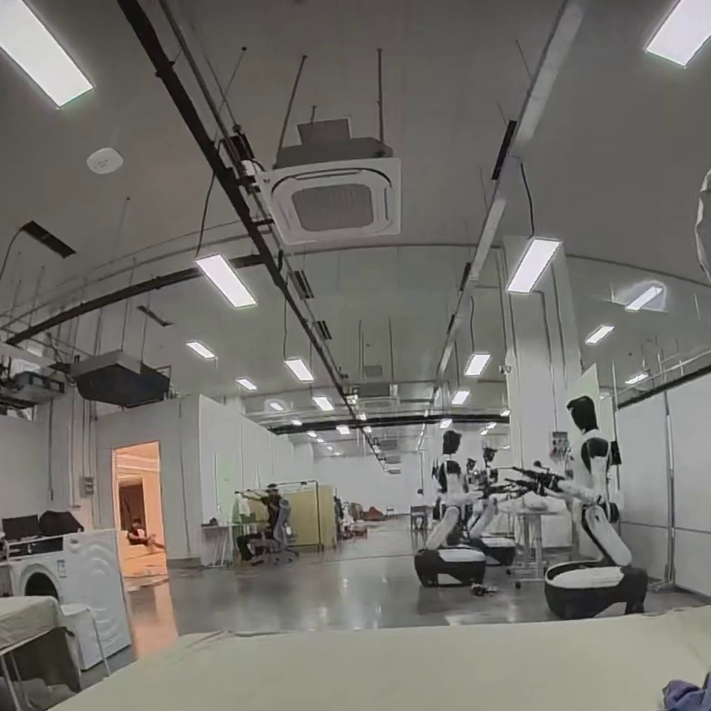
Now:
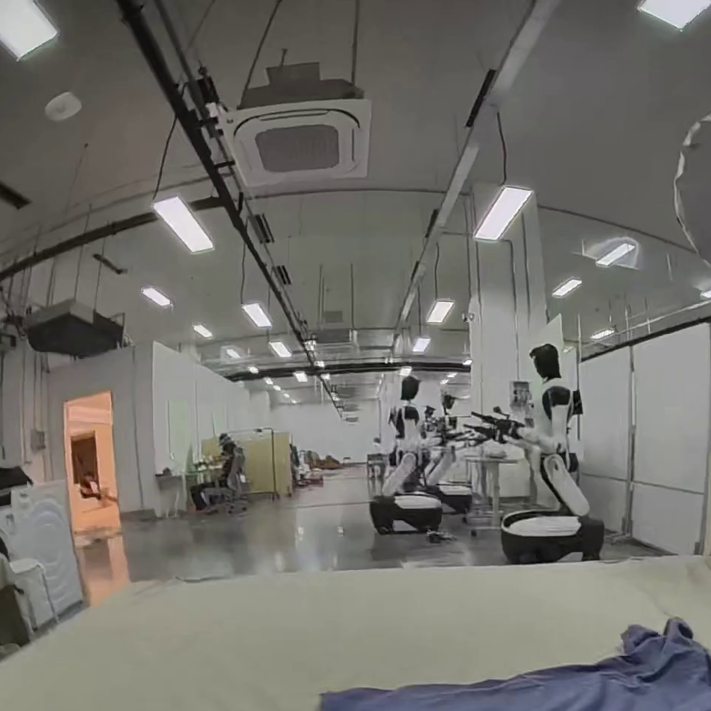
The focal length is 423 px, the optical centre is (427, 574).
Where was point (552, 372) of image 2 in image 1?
[589, 423]
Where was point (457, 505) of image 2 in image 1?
[500, 557]
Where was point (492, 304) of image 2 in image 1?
[527, 355]
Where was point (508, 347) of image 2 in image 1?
[545, 398]
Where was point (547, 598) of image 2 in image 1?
[590, 654]
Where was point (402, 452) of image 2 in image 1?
[445, 506]
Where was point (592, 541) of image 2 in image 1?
[635, 591]
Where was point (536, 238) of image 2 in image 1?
[566, 287]
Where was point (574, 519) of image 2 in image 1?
[617, 570]
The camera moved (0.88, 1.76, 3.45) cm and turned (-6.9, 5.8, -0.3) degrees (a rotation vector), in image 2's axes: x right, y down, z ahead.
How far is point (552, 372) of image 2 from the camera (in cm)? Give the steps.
Match in image 1: (589, 423)
Lens distortion: too large to triangulate
Depth ≈ 262.7 cm
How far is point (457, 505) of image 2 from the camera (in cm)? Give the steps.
Match in image 1: (500, 557)
Lens distortion: small
Without the rotation = (500, 557) rotated by (6.9, -5.8, 0.3) degrees = (457, 506)
Shift in y = 506 - 505 = 1 px, too small to triangulate
Depth ≈ 521.0 cm
